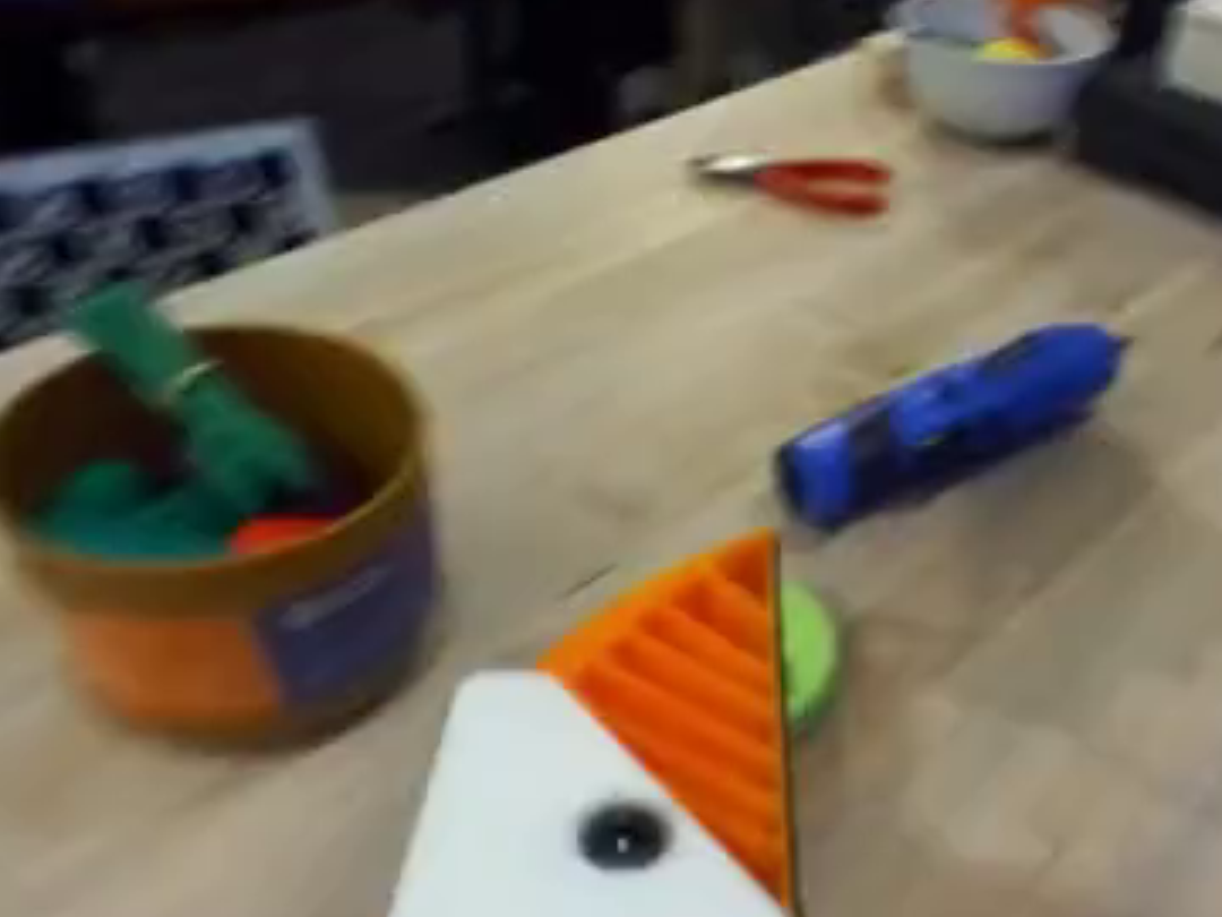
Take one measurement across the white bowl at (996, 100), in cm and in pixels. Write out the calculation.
Physical size ≈ 12.3 cm
Edges: (904, 48), (1080, 83)
Apparent size = √((1080 - 904)² + (83 - 48)²) = 179 px
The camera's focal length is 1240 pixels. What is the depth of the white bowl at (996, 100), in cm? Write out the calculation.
Distance = focal length · physical size / apparent size = 1240 · 12.3 / 179 = 85.2 cm
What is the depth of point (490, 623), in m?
0.488
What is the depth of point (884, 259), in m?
0.742
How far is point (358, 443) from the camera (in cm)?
47.3
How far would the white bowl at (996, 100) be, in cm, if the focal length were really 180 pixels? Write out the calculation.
Distance = focal length · physical size / apparent size = 180 · 12.3 / 179 = 12.4 cm
